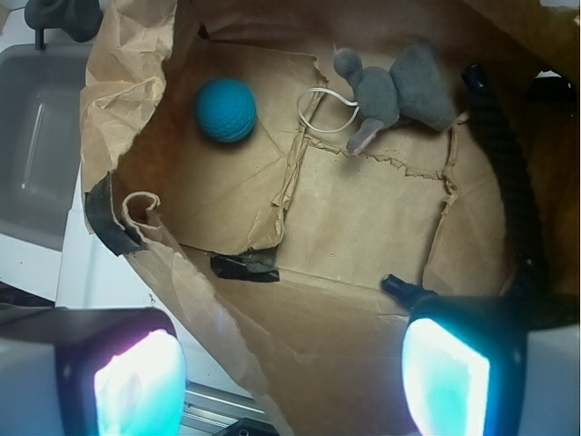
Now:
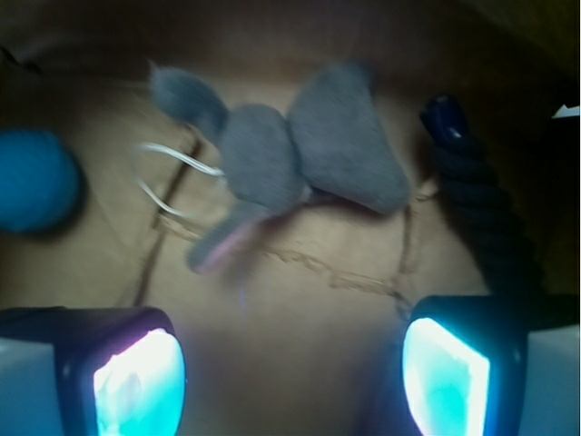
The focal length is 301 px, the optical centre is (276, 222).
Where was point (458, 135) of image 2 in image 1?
[482, 85]
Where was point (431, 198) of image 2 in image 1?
[464, 122]
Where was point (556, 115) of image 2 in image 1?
[537, 76]
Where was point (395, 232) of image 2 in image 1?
[442, 144]
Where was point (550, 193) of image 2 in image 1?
[533, 122]
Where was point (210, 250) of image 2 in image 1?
[358, 141]
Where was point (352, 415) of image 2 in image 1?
[417, 247]
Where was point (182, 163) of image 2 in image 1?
[316, 103]
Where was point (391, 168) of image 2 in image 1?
[446, 102]
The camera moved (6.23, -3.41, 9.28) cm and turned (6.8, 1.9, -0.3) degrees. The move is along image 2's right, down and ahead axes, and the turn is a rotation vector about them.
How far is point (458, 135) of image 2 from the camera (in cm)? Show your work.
Same point in image 1: (482, 85)
Lens distortion: too large to triangulate
Depth by eye ≈ 9.5 cm
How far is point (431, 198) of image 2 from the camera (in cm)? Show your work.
Same point in image 1: (464, 122)
Lens distortion: too large to triangulate
Depth by eye ≈ 11.7 cm
